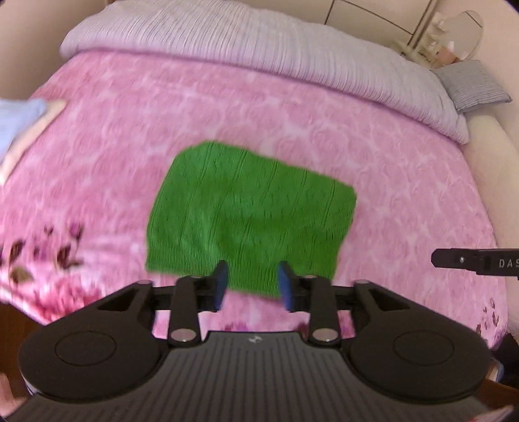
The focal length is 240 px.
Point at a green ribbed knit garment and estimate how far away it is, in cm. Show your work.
Location: (250, 214)
Edge pixels: (155, 199), (342, 243)
Size in pixels = √((342 - 155)² + (243 - 199)²) = 192 px
Actual size ≈ 40.8 cm
Distance = focal length · actual size / size in pixels = 240 · 40.8 / 192 = 51.0 cm
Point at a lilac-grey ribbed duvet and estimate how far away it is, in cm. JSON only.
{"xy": [259, 49], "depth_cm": 71.0}
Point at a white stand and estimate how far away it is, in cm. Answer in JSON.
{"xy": [432, 44], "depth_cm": 107.6}
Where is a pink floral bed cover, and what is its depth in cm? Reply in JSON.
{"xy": [130, 136], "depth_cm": 55.4}
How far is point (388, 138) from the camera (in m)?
0.777
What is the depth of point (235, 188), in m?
0.521
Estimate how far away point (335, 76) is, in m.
0.744
